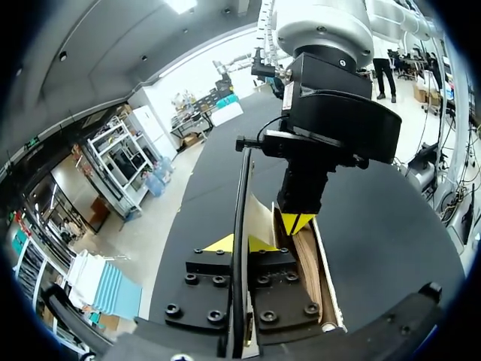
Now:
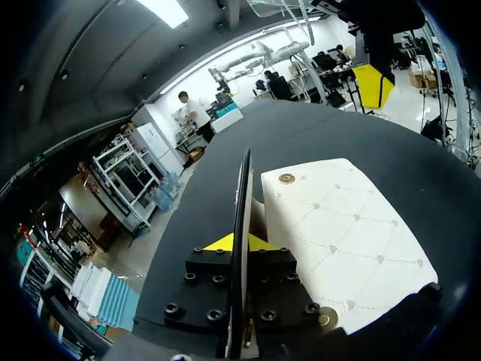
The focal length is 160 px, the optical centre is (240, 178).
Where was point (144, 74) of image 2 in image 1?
[144, 56]
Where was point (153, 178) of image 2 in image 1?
[146, 162]
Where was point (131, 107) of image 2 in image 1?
[128, 89]
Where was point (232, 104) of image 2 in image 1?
[232, 96]
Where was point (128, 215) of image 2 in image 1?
[121, 199]
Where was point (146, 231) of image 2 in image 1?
[138, 215]
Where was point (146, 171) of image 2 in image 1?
[140, 155]
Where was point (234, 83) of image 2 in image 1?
[235, 74]
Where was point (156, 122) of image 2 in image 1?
[153, 105]
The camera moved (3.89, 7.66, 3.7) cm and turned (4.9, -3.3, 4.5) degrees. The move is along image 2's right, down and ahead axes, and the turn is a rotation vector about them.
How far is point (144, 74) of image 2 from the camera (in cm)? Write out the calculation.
Match in image 1: (144, 56)
Lens distortion: too large to triangulate
Estimated depth ≈ 398.3 cm
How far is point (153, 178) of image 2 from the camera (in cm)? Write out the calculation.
Match in image 1: (146, 162)
Lens distortion: too large to triangulate
Estimated depth ≈ 369.3 cm
